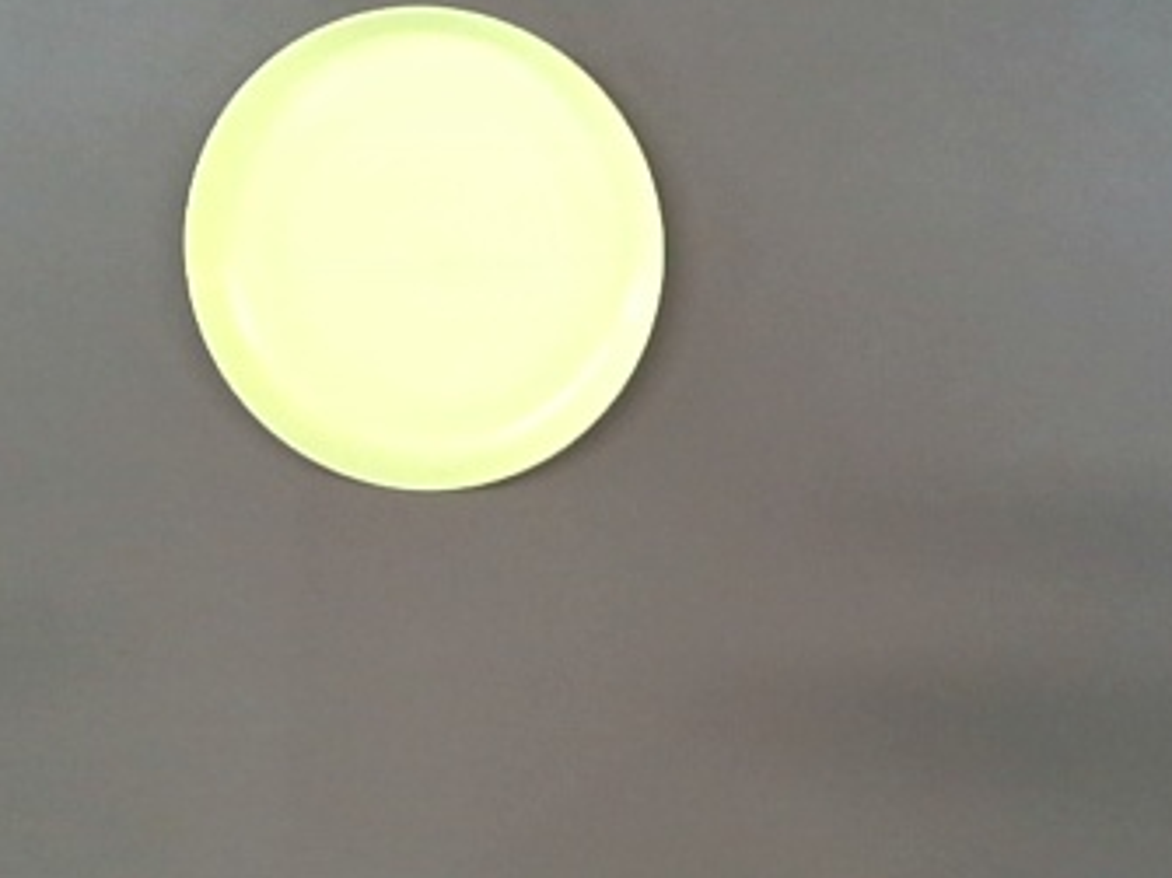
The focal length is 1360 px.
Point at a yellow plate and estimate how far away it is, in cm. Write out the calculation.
Location: (425, 218)
Endpoints: (425, 8), (425, 487)
Size in pixels = 487 - 8 = 479 px
Actual size ≈ 18.6 cm
Distance from the camera = focal length × actual size / size in pixels = 1360 × 18.6 / 479 = 52.8 cm
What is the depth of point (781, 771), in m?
0.581
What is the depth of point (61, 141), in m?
0.534
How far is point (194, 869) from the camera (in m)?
0.599
